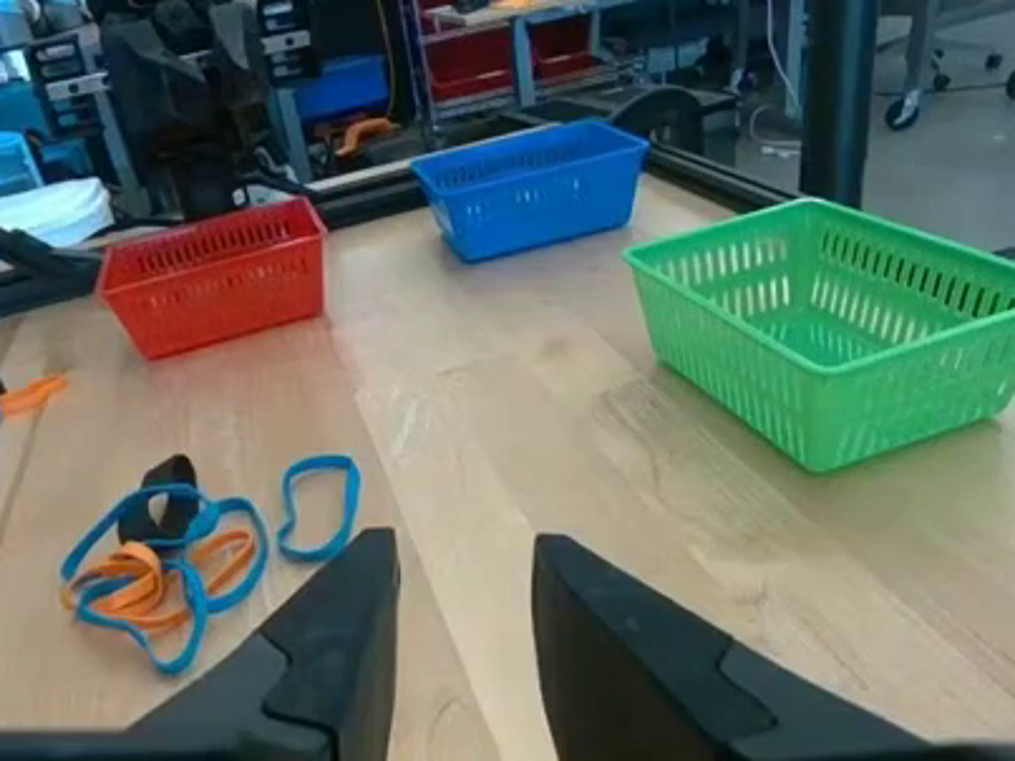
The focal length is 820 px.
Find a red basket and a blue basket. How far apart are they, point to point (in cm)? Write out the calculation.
Red basket: at (215, 280), depth ≈ 52.7 cm
Blue basket: at (532, 190), depth ≈ 56.5 cm
Offset across the image ≈ 22.1 cm
Depth offset = 56.5 − 52.7 = 3.8 cm
Distance = √(offset across the image² + depth offset²) = √(22.1² + 3.8²) = 22.4 cm
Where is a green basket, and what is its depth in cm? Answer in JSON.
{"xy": [857, 331], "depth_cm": 40.0}
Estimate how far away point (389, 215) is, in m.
0.735
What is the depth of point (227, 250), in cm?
63.0
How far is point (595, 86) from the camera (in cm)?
361.5
